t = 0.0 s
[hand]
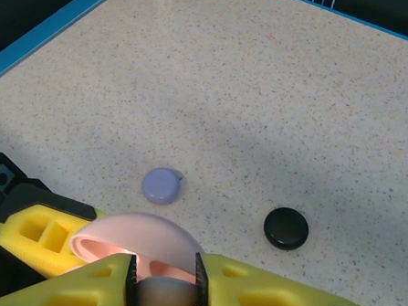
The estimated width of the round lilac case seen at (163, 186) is five centimetres.
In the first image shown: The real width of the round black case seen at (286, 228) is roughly five centimetres.
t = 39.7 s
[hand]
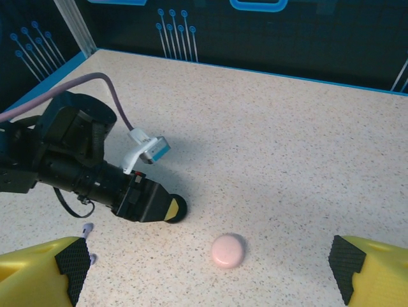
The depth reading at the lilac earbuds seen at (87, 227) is forty-two centimetres.
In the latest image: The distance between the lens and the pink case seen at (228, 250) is thirty-six centimetres.
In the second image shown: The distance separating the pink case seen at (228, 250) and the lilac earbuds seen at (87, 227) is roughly twenty-four centimetres.
